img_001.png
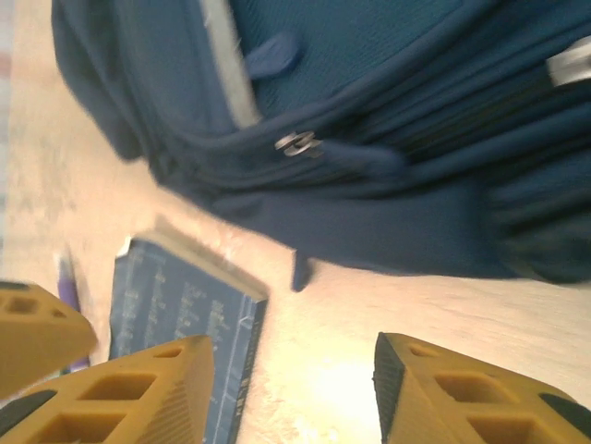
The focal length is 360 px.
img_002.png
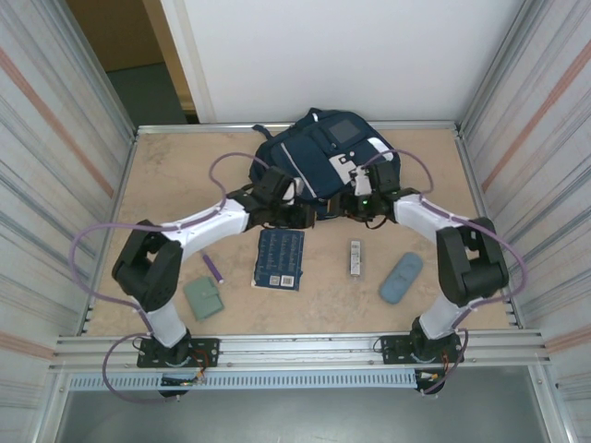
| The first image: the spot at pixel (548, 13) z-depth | 8 cm. |
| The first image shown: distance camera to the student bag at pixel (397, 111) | 11 cm. |
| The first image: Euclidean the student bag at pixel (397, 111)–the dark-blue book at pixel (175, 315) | 20 cm. |
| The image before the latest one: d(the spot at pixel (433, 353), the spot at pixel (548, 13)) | 8 cm. |
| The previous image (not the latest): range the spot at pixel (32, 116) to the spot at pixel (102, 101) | 39 cm. |
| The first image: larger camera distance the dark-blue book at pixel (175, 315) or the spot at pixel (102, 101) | The dark-blue book at pixel (175, 315). |
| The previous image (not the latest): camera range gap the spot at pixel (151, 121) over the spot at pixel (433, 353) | 9 cm. |
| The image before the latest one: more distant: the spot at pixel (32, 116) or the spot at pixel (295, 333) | The spot at pixel (32, 116). |
